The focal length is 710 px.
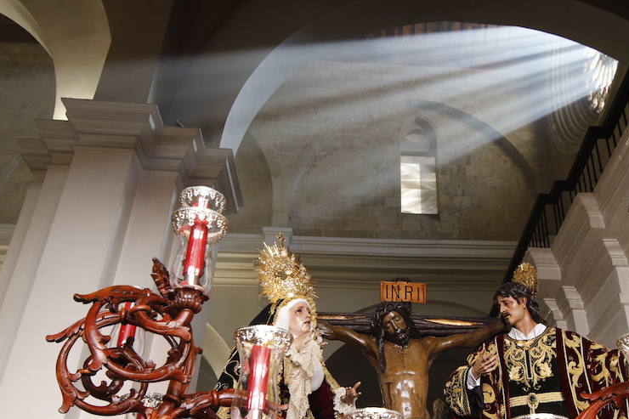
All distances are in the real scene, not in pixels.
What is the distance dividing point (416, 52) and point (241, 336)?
38.5 feet

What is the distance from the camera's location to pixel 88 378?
8.01ft

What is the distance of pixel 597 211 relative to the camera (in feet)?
20.0

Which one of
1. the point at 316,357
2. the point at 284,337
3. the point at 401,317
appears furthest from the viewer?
the point at 401,317

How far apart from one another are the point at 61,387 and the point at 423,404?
279cm

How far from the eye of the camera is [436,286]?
10.7 m

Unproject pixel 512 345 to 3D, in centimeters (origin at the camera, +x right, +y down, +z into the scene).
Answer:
(128, 88, 440)

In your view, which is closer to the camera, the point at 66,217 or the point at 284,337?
the point at 284,337

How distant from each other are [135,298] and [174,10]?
4393 millimetres

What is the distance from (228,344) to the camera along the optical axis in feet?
32.9

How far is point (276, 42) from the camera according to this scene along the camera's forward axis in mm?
6623

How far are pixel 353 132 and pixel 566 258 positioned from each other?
21.4 feet

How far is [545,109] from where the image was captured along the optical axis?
12.4m

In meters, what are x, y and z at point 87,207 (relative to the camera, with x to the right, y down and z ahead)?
(-1.50, 0.00, 4.99)

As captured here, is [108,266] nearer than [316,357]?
No

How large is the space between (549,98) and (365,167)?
11.5ft

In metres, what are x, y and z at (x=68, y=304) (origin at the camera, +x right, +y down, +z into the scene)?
(-1.51, 0.60, 4.57)

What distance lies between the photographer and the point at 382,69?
13.5 m

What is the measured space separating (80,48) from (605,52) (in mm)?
5196

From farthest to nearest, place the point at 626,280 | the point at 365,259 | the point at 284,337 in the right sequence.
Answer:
the point at 365,259 → the point at 626,280 → the point at 284,337

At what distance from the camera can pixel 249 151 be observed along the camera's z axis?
12400mm

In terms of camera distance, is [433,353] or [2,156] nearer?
[433,353]

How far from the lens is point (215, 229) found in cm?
269
